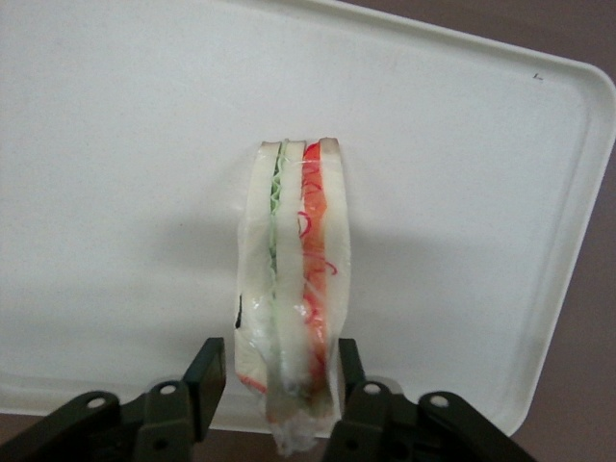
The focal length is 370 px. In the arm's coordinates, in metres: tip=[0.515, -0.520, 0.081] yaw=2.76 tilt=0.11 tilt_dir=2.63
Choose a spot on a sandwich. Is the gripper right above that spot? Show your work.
Sandwich: at (294, 299)
Where the gripper would land: (282, 355)
Gap right in the image ≈ 0.006 m
Gap up in the image ≈ 0.026 m
Image right, in the arm's axes = (cos(yaw), sin(yaw)) = (cos(2.76), sin(2.76)) = (-0.928, 0.372)
Image up, in the arm's axes = (-sin(yaw), cos(yaw)) = (-0.372, -0.928)
Move = gap right × image right + gap up × image up = 0.006 × (-0.928, 0.372) + 0.026 × (-0.372, -0.928) = (-0.015, -0.022) m
Goal = tip + move = (0.515, -0.520) + (-0.015, -0.022) = (0.500, -0.542) m
Distance to move = √((-0.015)² + (-0.022)²) = 0.027 m
Lined up (within 0.02 m)? 0.027 ≥ 0.02, so no
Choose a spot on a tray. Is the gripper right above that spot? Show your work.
Tray: at (115, 145)
Where the gripper would land: (282, 355)
Gap right in the image ≈ -0.089 m
Gap up in the image ≈ 0.095 m
Image right, in the arm's axes = (cos(yaw), sin(yaw)) = (cos(2.76), sin(2.76)) = (-0.928, 0.372)
Image up, in the arm's axes = (-sin(yaw), cos(yaw)) = (-0.372, -0.928)
Move = gap right × image right + gap up × image up = -0.089 × (-0.928, 0.372) + 0.095 × (-0.372, -0.928) = (0.047, -0.121) m
Goal = tip + move = (0.515, -0.520) + (0.047, -0.121) = (0.562, -0.641) m
Distance to move = √(0.047² + (-0.121)²) = 0.130 m
Lined up (within 0.02 m)? 0.130 ≥ 0.02, so no
